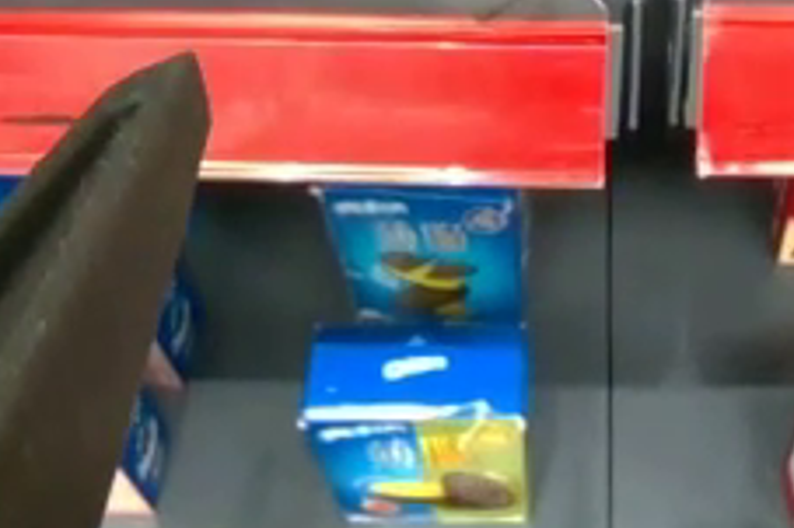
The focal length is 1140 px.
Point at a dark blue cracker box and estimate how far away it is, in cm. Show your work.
Pixel: (417, 389)
Edges: (302, 424), (526, 424)
Apparent size = 526 − 302 = 224 px
Real size ≈ 9.8 cm
Depth = focal length × real size ÷ apparent size = 1140 × 9.8 ÷ 224 = 49.9 cm
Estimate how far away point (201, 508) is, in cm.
58.8
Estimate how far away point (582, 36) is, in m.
0.247
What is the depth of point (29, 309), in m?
0.085
